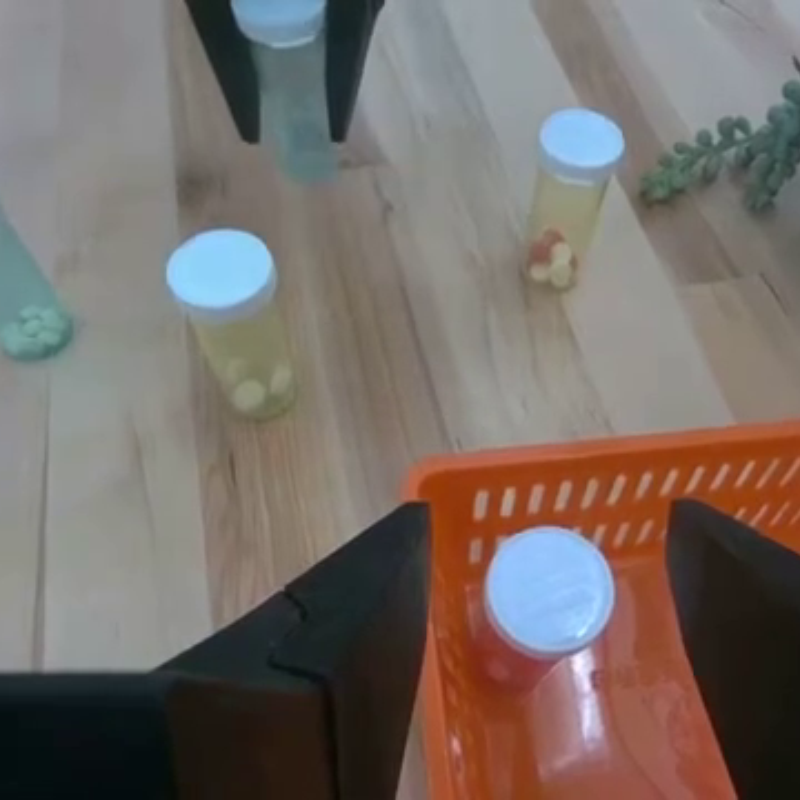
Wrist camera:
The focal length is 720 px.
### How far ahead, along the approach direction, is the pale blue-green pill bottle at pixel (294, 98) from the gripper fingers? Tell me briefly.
Approx. 138 mm.

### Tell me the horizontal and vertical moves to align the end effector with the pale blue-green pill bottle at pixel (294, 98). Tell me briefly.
Correction is 67 mm left and 66 mm up.

